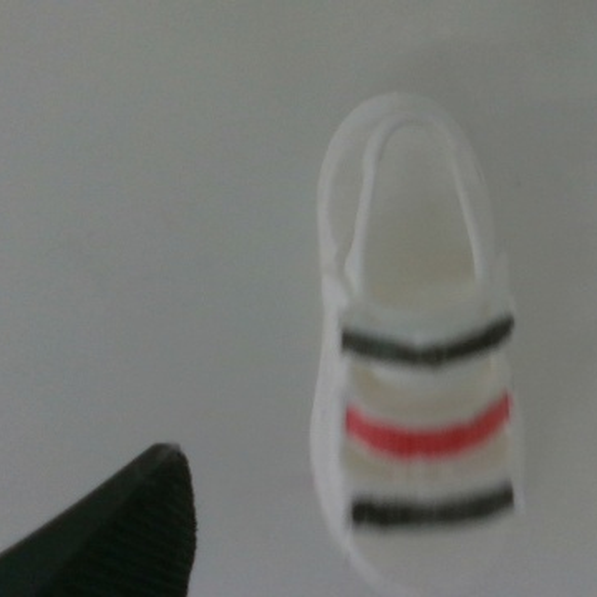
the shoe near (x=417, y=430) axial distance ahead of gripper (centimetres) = 5
